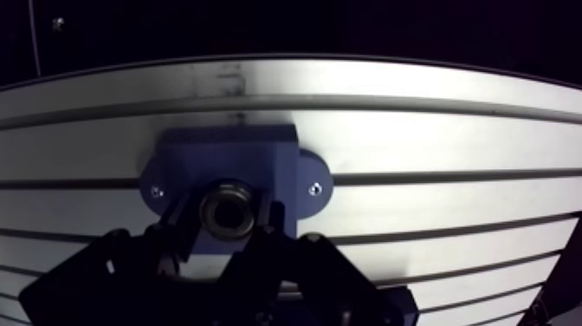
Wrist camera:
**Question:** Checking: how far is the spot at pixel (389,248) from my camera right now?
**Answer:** Approx. 23.7 cm

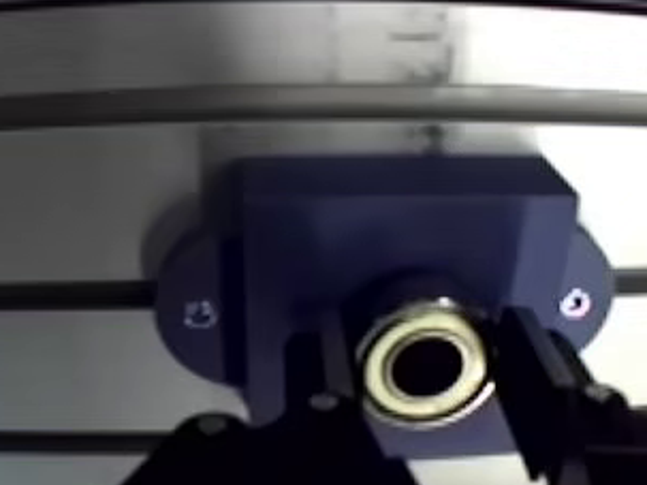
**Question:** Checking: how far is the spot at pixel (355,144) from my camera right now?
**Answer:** Approx. 19.2 cm

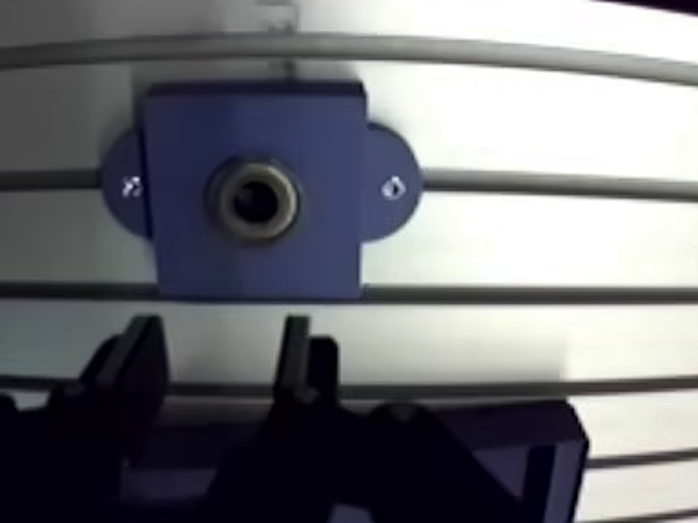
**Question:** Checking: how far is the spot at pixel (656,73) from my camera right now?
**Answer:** Approx. 25.1 cm

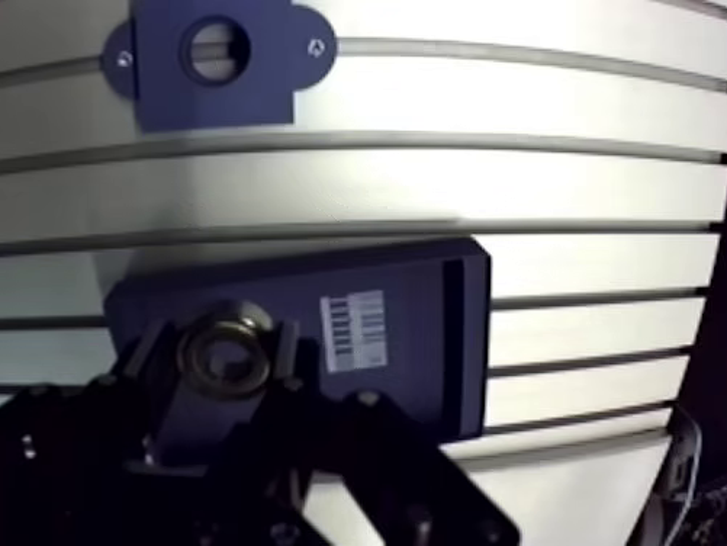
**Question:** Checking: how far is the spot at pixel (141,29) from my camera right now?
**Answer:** Approx. 23.0 cm

